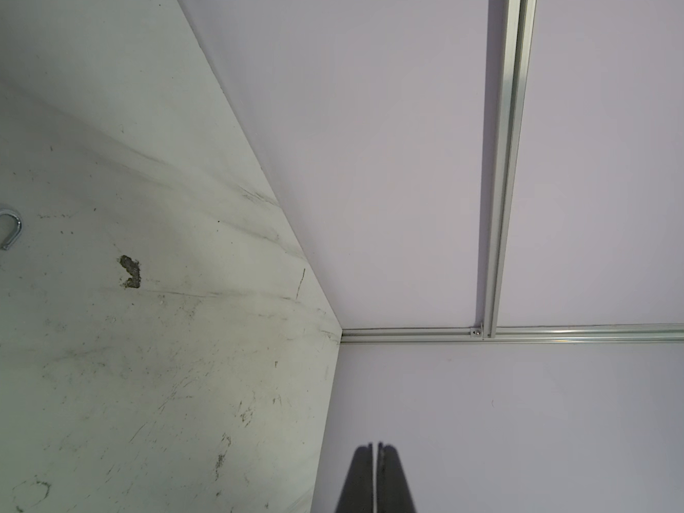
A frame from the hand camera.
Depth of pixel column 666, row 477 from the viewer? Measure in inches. Maybe 23.1 in.
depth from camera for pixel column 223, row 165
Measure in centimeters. About 49.6 cm from the camera.
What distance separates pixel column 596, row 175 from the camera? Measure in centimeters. About 49.4 cm from the camera.
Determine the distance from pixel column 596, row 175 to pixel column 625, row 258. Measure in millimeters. That's roughly 213 mm.
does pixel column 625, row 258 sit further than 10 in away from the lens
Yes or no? Yes.
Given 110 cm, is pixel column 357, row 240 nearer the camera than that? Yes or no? Yes.
